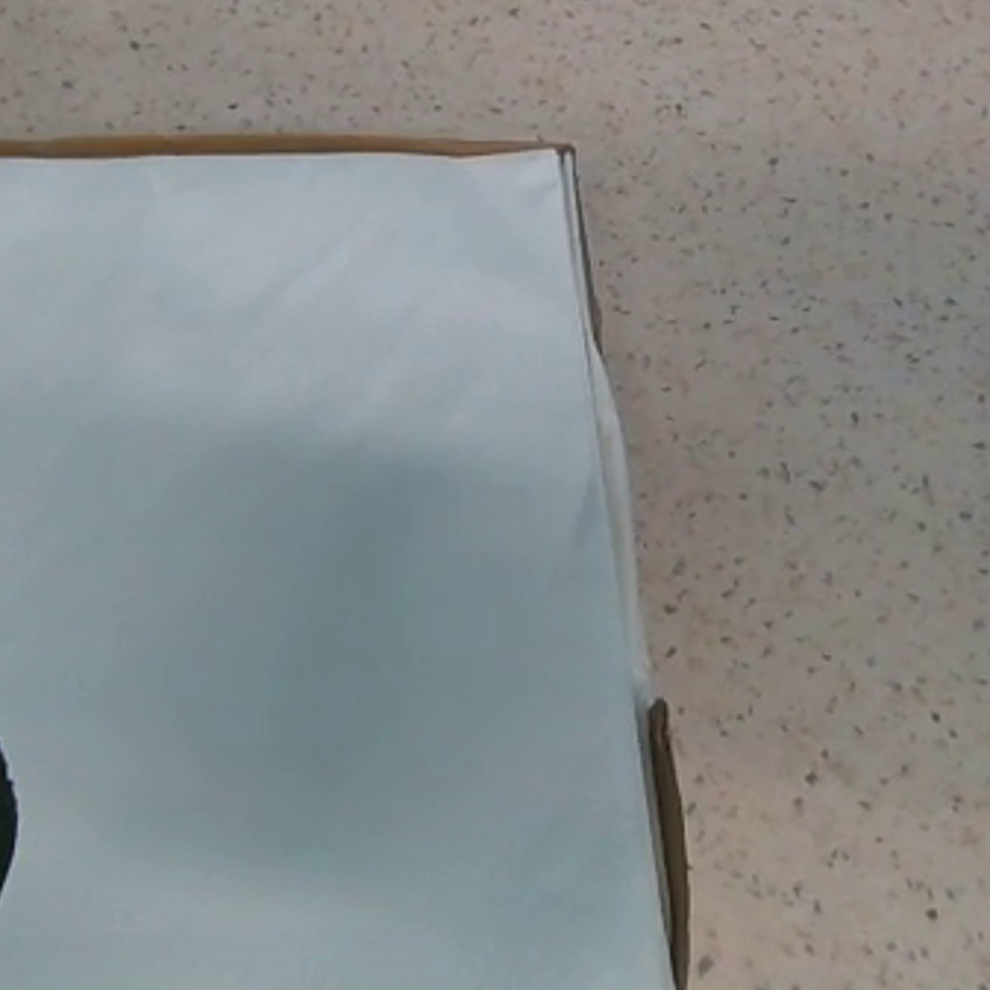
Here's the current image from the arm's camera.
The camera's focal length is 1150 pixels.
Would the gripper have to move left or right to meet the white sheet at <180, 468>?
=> left
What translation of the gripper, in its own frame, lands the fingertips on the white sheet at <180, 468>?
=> left 80 mm, down 55 mm, forward 134 mm
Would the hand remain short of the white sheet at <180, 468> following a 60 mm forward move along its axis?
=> yes
